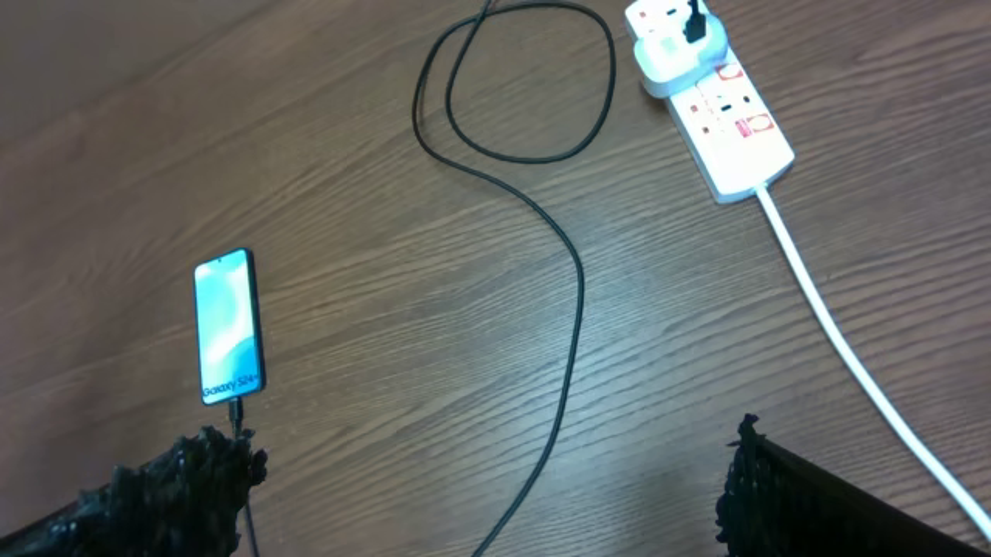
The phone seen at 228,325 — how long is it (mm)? 156 mm
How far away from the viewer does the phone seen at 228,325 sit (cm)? 52.8 cm
